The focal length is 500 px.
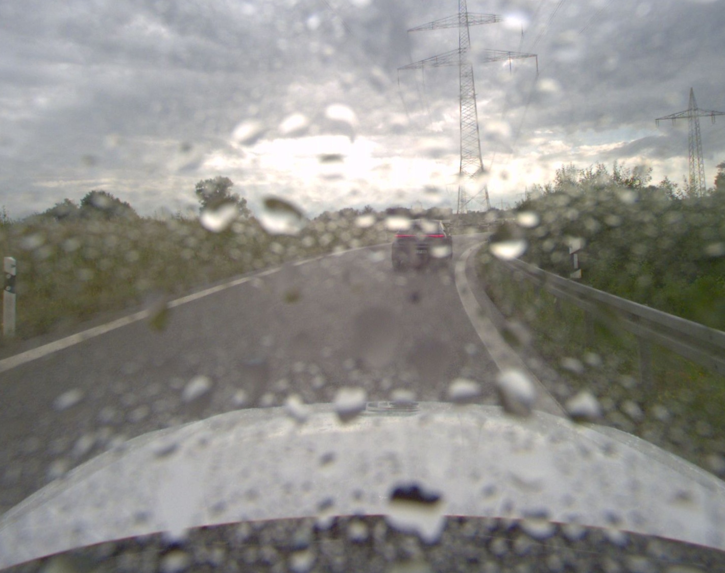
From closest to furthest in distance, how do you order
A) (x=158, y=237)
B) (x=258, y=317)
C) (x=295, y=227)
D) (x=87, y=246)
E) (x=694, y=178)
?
(x=258, y=317), (x=694, y=178), (x=87, y=246), (x=158, y=237), (x=295, y=227)

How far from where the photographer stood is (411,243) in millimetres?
14435

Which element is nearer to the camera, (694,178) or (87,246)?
(694,178)

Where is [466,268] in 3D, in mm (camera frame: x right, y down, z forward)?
(2974, -538, 14216)

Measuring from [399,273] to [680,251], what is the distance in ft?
24.0

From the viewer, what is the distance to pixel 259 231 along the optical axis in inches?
1124

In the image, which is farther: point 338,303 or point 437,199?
point 437,199

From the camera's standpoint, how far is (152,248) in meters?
17.8

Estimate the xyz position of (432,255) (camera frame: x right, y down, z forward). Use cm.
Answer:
(201, -93, 1437)

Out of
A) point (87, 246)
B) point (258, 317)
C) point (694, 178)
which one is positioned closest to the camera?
point (258, 317)

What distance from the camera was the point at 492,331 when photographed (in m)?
6.92

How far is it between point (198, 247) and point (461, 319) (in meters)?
16.0

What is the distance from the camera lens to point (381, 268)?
14732mm

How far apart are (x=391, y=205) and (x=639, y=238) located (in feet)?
24.1

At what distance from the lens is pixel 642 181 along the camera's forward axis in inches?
633

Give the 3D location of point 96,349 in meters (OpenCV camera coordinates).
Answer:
(-3.11, 0.70, 6.00)

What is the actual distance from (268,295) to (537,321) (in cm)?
525

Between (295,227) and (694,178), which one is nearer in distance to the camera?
(694,178)

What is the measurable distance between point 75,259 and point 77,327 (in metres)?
8.56

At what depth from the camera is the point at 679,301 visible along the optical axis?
10099 millimetres

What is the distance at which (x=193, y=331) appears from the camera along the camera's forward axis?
6.84 m

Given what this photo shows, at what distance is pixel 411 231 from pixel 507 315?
6.80 m

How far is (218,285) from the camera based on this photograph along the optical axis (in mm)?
11275
